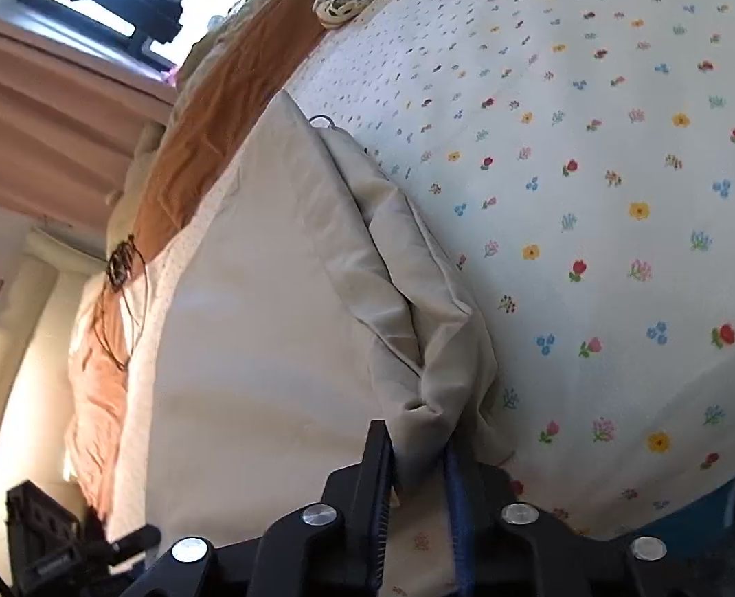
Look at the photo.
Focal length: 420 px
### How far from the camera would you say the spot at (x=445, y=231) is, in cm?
19.8 centimetres

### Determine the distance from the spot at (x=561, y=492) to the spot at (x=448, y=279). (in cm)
8.2 centimetres

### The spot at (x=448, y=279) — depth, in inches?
5.6 inches

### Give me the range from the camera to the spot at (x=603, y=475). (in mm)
109 millimetres

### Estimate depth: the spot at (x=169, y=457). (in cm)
27.8 centimetres

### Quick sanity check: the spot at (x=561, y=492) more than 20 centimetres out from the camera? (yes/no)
no

